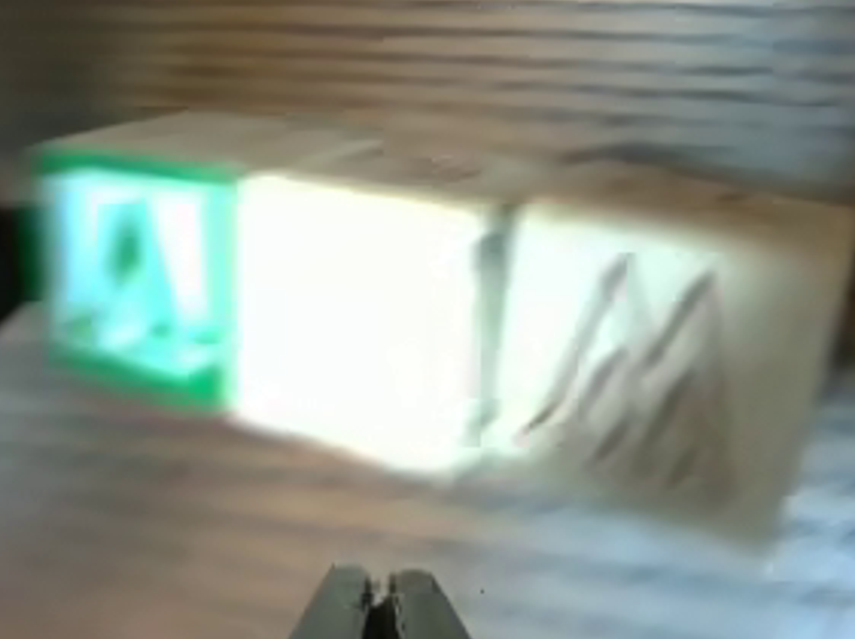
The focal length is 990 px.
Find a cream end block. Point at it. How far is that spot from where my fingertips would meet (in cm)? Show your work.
Where the fingertips would meet: pixel (372, 623), depth: about 9.5 cm
Cream end block: pixel (677, 284), depth: about 9.1 cm
Ahead = object depth - fingertip depth = 9.1 - 9.5 = -0.4 cm
Right of the fingertips: about 2.8 cm
Down from the fingertips: about -3.3 cm
Total distance = sqrt(ahead^2 + right^2 + down^2) = sqrt((-0.4)^2 + 2.8^2 + (-3.3)^2) = 4.3 cm
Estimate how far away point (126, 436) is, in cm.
17.6
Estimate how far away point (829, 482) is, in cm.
11.9
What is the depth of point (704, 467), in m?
0.093
